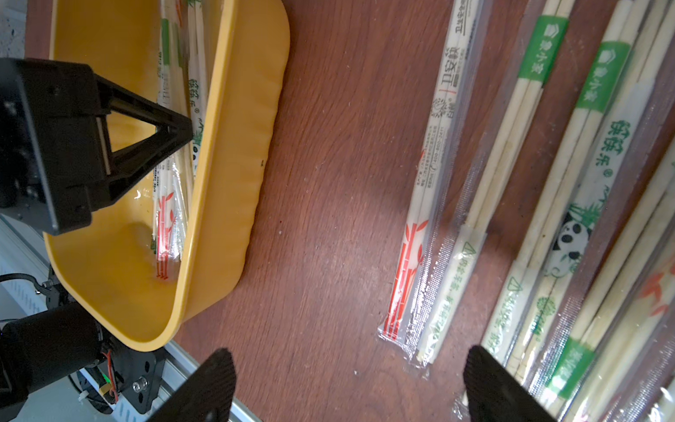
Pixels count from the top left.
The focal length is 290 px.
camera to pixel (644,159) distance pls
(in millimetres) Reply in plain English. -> Estimated at 115 millimeters.
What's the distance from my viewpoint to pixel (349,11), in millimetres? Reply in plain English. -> About 168 millimeters.
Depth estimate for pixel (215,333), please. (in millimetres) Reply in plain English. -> That's 256 millimeters.
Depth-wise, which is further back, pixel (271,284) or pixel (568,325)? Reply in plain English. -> That would be pixel (271,284).
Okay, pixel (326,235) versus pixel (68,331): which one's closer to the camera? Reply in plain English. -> I'd say pixel (326,235).
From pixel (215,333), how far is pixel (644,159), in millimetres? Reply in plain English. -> 294 millimeters or so.
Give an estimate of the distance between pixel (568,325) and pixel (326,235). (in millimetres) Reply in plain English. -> About 136 millimeters apart.
